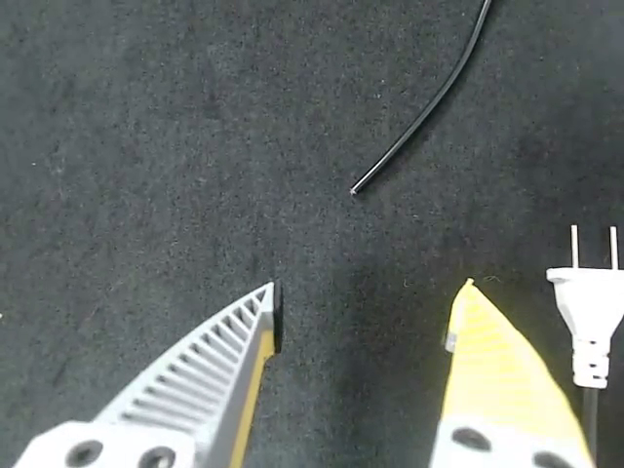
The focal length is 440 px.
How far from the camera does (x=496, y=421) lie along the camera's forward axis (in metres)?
0.08

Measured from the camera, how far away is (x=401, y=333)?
0.16m

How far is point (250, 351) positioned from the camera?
10.1 centimetres

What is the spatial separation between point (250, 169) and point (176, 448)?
0.391ft

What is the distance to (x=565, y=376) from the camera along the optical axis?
0.488ft

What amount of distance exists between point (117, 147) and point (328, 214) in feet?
0.30

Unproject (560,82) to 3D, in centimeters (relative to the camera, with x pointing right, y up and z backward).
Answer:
(9.8, 5.5, -16.9)

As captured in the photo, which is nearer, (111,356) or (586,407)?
(586,407)

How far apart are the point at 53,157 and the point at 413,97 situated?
0.15 metres

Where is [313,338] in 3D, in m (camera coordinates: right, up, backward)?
(0.004, -0.040, -0.159)

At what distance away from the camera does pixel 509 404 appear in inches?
3.20

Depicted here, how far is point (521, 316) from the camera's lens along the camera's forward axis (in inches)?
6.05

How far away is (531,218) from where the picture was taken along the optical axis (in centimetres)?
16.0

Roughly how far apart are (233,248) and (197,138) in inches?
1.88

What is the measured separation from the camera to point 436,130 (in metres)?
0.17

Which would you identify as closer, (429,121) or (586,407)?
(586,407)

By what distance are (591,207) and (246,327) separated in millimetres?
130

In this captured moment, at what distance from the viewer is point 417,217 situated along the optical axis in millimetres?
164

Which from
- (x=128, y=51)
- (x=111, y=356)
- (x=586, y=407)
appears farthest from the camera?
(x=128, y=51)

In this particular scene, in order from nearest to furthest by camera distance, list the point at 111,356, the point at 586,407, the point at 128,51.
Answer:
the point at 586,407, the point at 111,356, the point at 128,51

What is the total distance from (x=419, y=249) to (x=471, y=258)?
0.02m

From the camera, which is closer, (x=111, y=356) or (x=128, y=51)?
(x=111, y=356)

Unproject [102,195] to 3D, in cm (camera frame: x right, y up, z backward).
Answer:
(-8.0, 1.3, -18.0)
